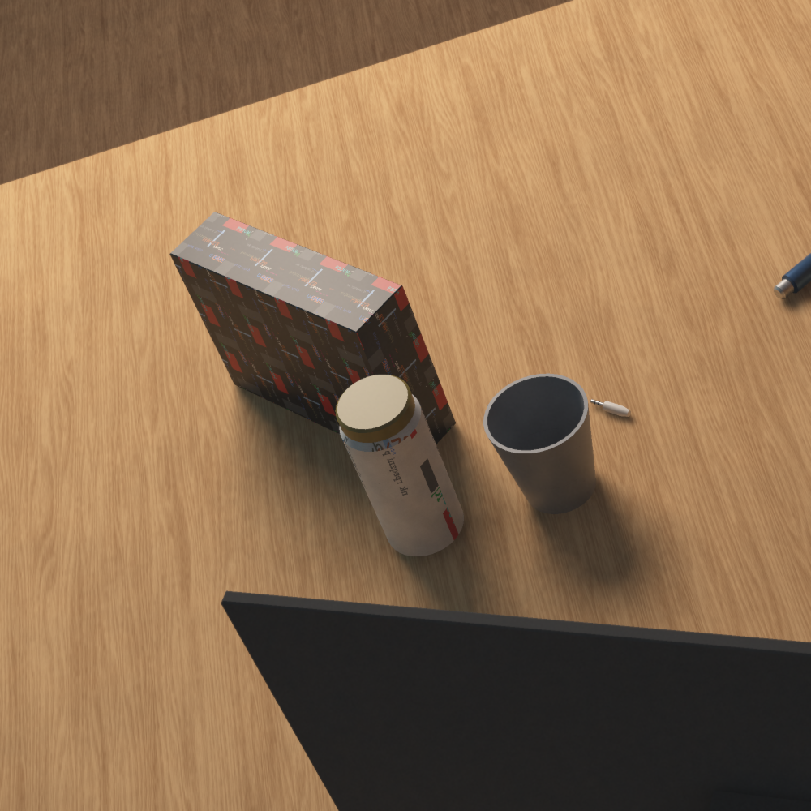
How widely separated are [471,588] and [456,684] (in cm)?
50.2

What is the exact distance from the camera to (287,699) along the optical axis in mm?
1056

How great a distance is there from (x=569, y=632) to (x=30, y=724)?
0.719 metres

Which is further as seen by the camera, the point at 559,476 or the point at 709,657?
the point at 559,476

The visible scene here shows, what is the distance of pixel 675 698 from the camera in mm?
938

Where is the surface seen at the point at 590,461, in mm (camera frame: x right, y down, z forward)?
(142, 43, 1496)

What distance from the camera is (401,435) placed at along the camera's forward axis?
56.44 inches

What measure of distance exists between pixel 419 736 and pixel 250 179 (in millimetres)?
985

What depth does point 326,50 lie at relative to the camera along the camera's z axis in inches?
144.93

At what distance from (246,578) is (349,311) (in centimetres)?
23.6

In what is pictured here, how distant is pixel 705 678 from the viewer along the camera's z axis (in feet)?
3.006

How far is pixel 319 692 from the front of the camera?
1040mm

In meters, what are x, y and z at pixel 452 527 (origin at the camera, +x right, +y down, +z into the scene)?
(0.036, 0.095, 1.514)

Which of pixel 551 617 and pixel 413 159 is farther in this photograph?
pixel 413 159

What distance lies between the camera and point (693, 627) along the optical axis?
1408 mm

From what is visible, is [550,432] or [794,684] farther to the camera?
[550,432]

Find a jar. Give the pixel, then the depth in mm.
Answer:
(399, 465), 1446 mm

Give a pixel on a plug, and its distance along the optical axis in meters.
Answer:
[612, 408], 1.568 meters

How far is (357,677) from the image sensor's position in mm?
1015
